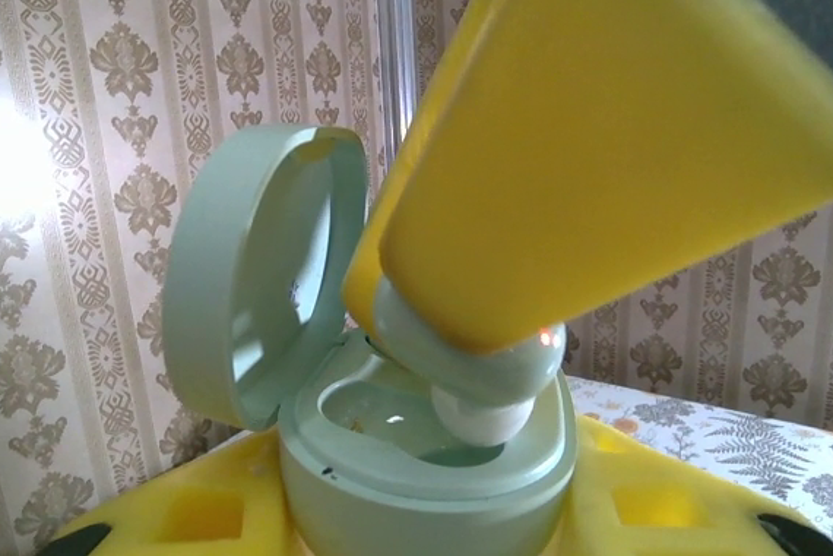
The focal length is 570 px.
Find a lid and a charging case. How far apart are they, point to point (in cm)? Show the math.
Lid: at (219, 318), depth ~ 5.8 cm
Charging case: at (414, 512), depth ~ 5.7 cm
Difference across the image ~ 2.8 cm
Depth difference = 5.8 - 5.7 = 0.1 cm
Straight-line distance = sqrt(difference across the image**2 + depth difference**2) = sqrt(2.8**2 + 0.1**2) = 2.8 cm
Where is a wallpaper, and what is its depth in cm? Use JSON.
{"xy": [129, 29], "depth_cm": 55.5}
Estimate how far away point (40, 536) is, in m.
0.52
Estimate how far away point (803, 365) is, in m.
0.68
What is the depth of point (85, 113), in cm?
52.7
